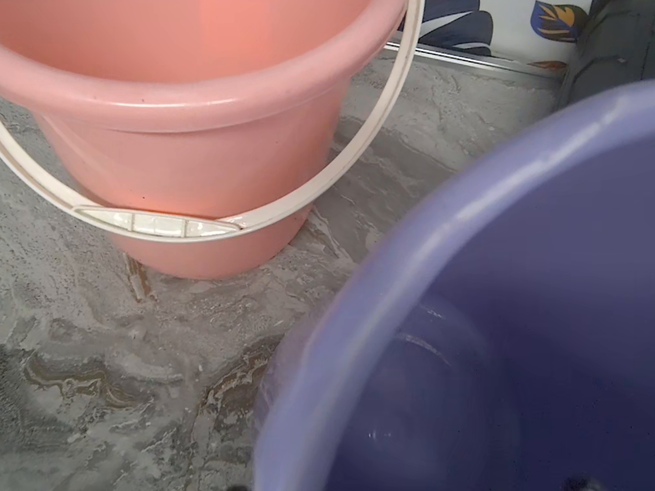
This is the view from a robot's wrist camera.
Q1. Estimate depth: the surface at (8, 473). (Unit: millimeters)
A1. 230 mm.

Q2. Work out how far the surface at (468, 73) is from the camera's viewpoint. (Unit: millimeters)
A2. 454 mm.

Q3. Depth-wise, which is further back, the surface at (457, 41) or the surface at (99, 217)?
A3. The surface at (457, 41).

Q4. From this vantage point, how far off is the surface at (151, 238) (millimeters)?
A4. 203 mm.

